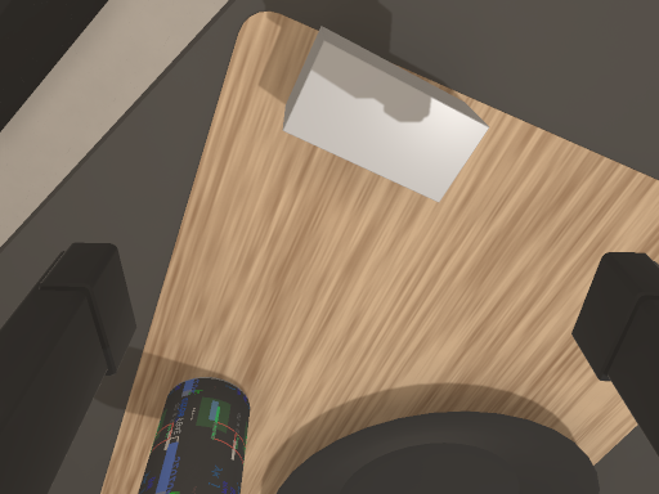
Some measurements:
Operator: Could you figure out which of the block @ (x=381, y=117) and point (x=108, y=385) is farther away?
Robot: point (x=108, y=385)
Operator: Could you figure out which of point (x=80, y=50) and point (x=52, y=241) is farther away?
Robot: point (x=80, y=50)
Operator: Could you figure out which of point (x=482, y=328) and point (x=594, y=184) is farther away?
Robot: point (x=482, y=328)
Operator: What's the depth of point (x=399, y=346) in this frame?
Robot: 30.6cm
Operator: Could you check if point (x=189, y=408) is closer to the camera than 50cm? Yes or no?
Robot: yes
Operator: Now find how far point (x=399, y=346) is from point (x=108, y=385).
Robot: 18.4cm
